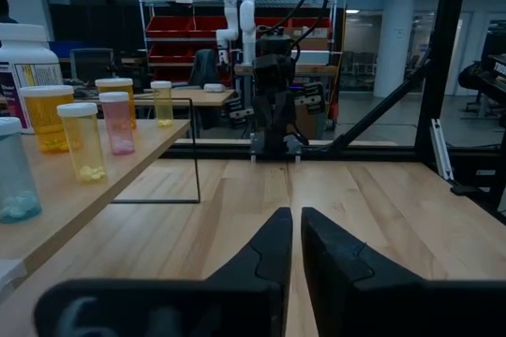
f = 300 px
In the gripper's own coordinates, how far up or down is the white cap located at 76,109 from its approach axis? up by 0.022 m
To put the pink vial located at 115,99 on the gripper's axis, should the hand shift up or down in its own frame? up
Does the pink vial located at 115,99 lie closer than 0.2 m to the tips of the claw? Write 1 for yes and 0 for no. 0
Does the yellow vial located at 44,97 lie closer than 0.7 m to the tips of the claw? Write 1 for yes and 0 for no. 1
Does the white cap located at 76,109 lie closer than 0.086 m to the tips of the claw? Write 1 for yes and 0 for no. 0
